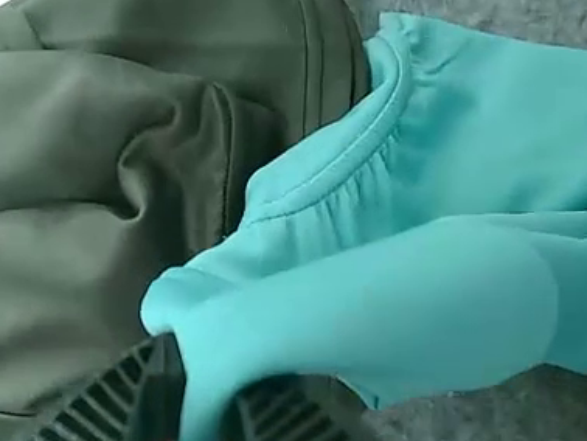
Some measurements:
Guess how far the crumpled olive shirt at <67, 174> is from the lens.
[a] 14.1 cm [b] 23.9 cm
b
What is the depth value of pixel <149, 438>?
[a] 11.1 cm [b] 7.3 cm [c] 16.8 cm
a
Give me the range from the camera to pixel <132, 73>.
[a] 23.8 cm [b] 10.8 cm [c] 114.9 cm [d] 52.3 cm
a
